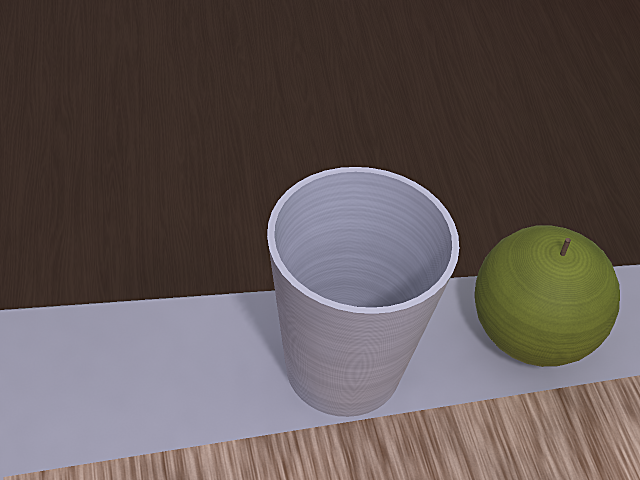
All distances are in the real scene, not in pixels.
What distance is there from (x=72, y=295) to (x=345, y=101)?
635 millimetres

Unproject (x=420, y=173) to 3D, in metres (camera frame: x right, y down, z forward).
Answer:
(0.175, -0.116, 1.773)

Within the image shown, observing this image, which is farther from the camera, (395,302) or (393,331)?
(395,302)

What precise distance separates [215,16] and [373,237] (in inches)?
63.65

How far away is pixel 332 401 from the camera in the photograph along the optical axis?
475 millimetres

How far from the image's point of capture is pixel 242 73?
6.273 ft

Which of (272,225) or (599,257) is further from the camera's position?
(599,257)

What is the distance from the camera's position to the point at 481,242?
168.0 centimetres

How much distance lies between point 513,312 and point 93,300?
1.160 meters

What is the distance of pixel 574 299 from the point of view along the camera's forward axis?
469 mm

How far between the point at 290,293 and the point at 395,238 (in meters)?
0.076

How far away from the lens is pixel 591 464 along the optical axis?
48.0 cm

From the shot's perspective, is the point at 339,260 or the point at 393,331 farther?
the point at 339,260

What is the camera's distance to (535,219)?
1721 mm

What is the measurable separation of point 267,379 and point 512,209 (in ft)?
4.232

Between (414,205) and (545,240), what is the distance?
0.073 meters

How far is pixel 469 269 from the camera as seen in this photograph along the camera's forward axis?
164.0 centimetres

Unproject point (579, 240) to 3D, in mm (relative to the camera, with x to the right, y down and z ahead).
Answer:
(124, 0, 487)

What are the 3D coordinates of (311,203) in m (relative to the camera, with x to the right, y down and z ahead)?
(-0.004, -0.016, 0.457)

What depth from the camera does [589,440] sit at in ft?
1.601

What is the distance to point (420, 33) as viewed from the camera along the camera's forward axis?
6.650 ft
